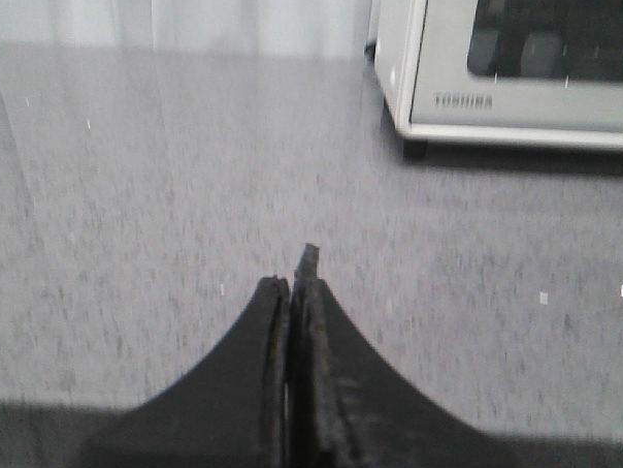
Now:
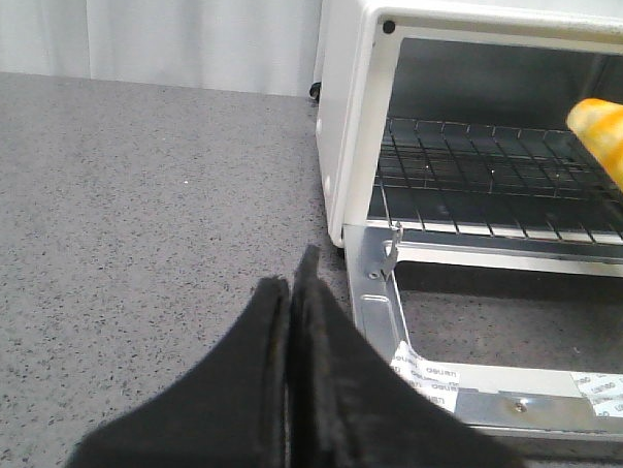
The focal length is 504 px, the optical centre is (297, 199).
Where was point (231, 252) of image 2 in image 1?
[295, 155]
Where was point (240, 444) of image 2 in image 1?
on the gripper
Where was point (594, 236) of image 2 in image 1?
out of view
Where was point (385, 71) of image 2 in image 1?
out of view
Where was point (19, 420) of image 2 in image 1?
[93, 258]
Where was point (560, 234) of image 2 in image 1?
out of view
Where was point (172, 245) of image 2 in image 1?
[237, 150]
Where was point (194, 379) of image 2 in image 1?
on the gripper
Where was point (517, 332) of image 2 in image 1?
[609, 212]
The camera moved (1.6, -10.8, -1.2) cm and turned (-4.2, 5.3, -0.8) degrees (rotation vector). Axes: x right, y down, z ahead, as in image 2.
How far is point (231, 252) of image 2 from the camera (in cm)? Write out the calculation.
Same point in image 1: (295, 155)
Lens distortion: small
Corrected for the turn = (295, 155) rotated by (4.2, -5.3, 0.8) degrees = (249, 117)
Parallax in y = 117 - 252 = -135 px
Pixels from centre = 117 - 199 = -82 px
Depth = (focal length * move down - pixels from centre * move ahead) / parallax = (504 * (-10.8) - (-82) * (-1.2)) / (-135) = (-5443.2 - 98.4) / (-135) = -5541.6 / (-135) = 41.0 cm
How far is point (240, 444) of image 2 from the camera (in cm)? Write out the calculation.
Same point in image 1: it moves with the camera, so can't triangulate
Estimated depth ~ 5.6 cm
